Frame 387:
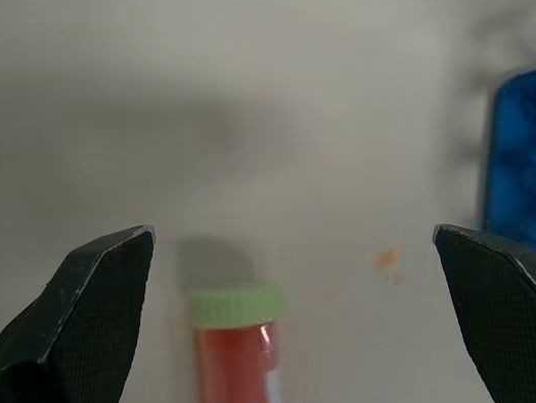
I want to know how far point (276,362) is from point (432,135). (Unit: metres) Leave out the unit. 0.127
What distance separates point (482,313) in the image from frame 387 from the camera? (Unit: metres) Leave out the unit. 0.081
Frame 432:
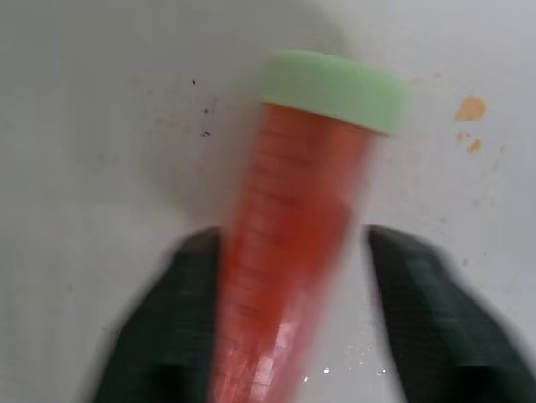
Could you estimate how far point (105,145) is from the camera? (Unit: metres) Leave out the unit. 0.105
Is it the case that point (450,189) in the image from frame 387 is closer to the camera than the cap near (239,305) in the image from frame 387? no
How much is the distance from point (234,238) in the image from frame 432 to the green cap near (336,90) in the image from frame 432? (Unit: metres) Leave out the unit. 0.045
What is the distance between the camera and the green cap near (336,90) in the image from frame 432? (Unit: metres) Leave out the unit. 0.089
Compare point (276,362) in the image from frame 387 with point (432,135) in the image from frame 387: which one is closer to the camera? point (276,362) in the image from frame 387
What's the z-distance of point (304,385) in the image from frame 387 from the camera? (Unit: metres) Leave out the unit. 0.159
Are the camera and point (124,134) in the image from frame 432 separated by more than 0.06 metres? yes
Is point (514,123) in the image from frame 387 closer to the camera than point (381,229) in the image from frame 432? no
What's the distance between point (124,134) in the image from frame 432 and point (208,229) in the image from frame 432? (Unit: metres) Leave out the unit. 0.034
